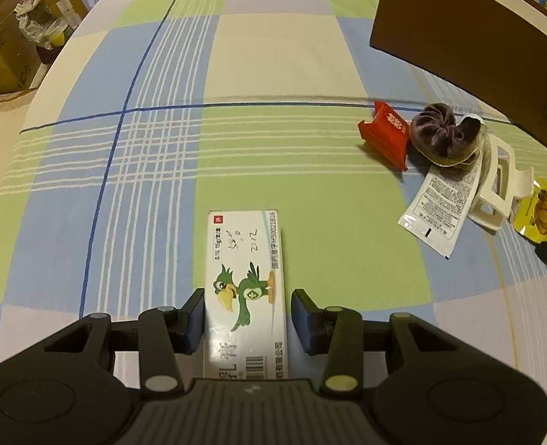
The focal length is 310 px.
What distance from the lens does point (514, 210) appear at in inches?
8.05

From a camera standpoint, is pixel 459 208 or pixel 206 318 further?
pixel 459 208

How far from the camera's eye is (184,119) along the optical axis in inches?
9.10

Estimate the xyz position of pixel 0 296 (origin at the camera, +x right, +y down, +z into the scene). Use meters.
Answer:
(-0.199, 0.056, 0.154)

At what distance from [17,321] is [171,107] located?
0.21 meters

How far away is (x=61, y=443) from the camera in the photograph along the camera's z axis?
3.4 cm

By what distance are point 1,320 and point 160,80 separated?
0.813 ft

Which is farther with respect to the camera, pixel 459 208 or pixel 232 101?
pixel 232 101

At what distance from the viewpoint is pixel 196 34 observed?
0.29 meters

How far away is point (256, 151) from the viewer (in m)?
0.22

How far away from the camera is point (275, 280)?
14.4cm

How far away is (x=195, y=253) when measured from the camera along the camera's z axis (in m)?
0.18

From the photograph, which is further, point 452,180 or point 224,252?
point 452,180

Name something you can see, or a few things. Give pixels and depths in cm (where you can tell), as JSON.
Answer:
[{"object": "pouch", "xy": [545, 215]}, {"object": "green parrot", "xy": [252, 293], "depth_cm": 14.1}]

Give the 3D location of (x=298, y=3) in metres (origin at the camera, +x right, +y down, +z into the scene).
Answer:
(0.038, -0.290, 0.334)

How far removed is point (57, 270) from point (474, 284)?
0.944ft

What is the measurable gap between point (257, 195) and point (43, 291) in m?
0.16

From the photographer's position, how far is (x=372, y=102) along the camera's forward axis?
25.1cm
